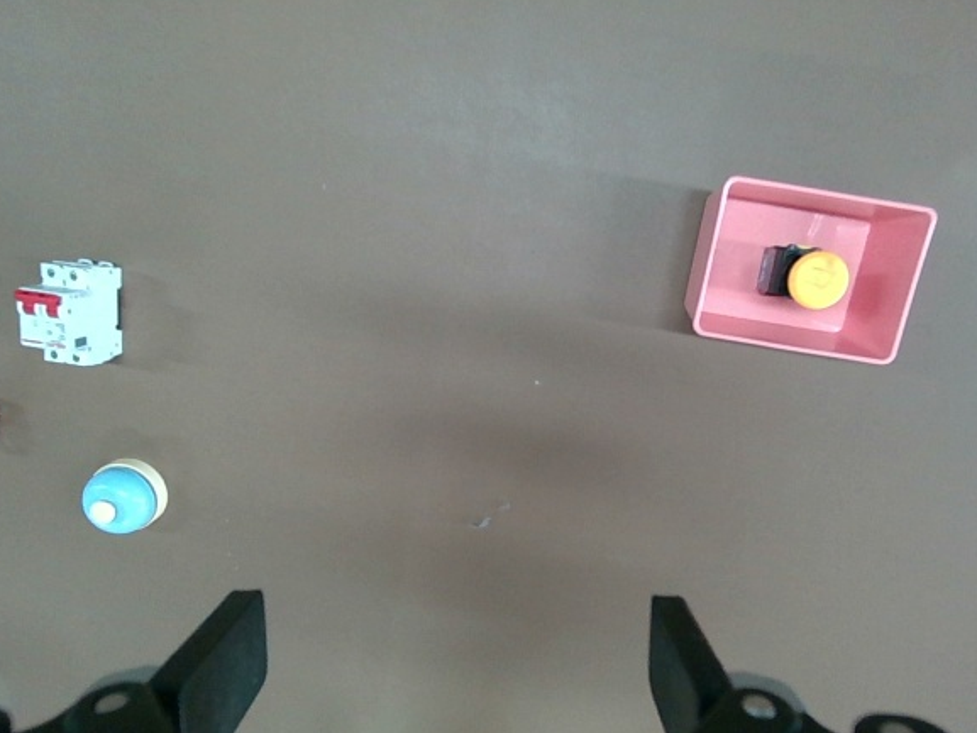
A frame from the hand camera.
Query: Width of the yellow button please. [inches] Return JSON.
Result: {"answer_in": 1.6}
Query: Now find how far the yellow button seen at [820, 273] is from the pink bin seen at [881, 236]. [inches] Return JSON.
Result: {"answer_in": 3.8}
